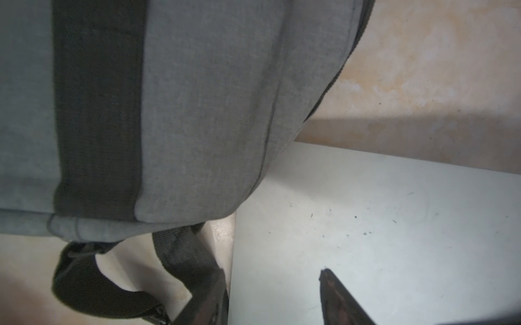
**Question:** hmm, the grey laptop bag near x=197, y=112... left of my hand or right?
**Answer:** Left.

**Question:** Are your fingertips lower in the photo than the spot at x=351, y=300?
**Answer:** No.

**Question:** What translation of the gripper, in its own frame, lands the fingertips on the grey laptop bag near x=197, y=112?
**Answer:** Left: 3.1 cm / up: 7.0 cm / forward: 2.5 cm.

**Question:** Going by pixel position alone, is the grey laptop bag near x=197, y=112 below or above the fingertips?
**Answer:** Above.

